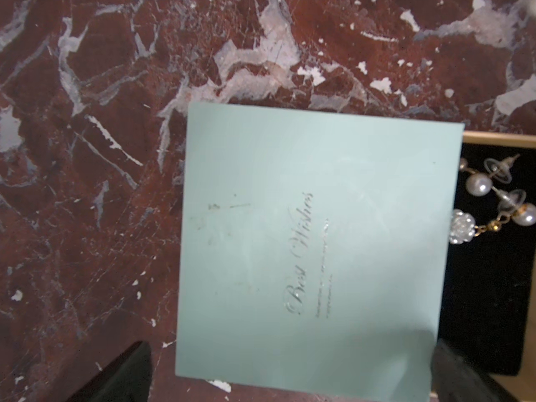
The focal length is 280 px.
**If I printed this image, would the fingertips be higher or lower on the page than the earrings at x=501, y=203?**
Lower

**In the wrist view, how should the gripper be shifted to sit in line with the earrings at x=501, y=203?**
9 centimeters right / 3 centimeters up

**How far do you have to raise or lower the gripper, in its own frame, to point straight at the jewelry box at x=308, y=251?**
3 centimeters up

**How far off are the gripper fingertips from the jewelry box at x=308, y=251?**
Approximately 3 centimeters

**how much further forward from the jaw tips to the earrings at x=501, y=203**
Approximately 4 centimeters

